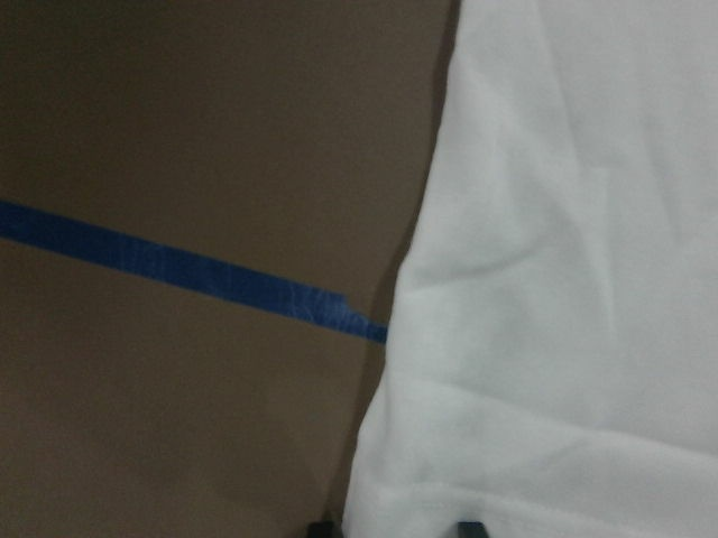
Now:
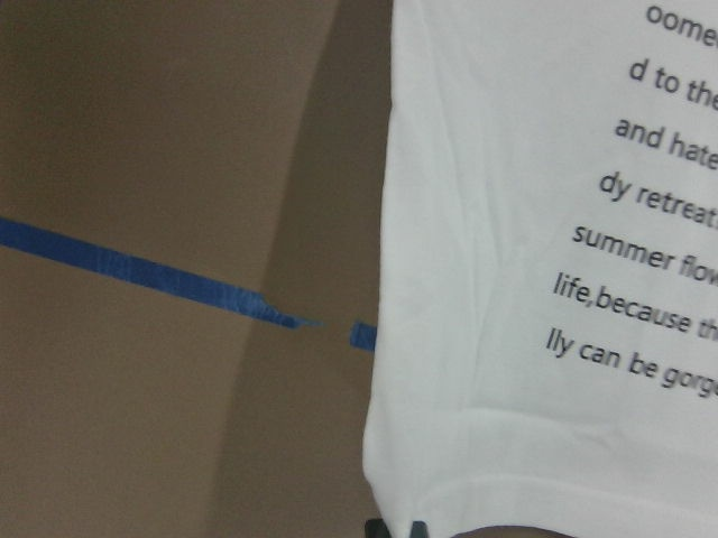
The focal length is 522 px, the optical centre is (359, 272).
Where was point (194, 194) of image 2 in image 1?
[249, 157]
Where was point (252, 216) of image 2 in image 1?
[330, 186]
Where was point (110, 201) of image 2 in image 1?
[136, 171]
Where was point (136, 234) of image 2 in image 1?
[171, 216]
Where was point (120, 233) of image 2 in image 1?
[150, 215]
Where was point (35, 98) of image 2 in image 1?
[33, 32]
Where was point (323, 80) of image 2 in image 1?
out of view
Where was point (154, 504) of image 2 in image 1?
out of view
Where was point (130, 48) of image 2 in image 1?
out of view
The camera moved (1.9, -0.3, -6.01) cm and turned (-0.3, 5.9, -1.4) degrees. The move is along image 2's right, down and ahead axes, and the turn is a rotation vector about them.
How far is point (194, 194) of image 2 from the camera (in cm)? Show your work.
Match in image 1: (249, 157)
Lens distortion: small
Corrected for the turn = (249, 157) rotated by (0.3, -5.9, 1.4) degrees = (194, 148)
Disparity in y = 148 - 194 = -46 px
Pixels from centre = 148 - 272 = -124 px
Depth = (focal length × move down - pixels from centre × move ahead) / disparity = (522 × (-0.3) - (-124) × (-6.01)) / (-46) = (-156.6 - 745.24) / (-46) = -901.84 / (-46) = 19.6 cm
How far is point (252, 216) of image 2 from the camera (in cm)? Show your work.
Match in image 1: (330, 186)
Lens distortion: small
Corrected for the turn = (330, 186) rotated by (0.3, -5.9, 1.4) degrees = (278, 181)
Disparity in y = 181 - 216 = -35 px
Pixels from centre = 181 - 272 = -91 px
Depth = (focal length × move down - pixels from centre × move ahead) / disparity = (522 × (-0.3) - (-91) × (-6.01)) / (-35) = (-156.6 - 546.91) / (-35) = -703.51 / (-35) = 20.1 cm
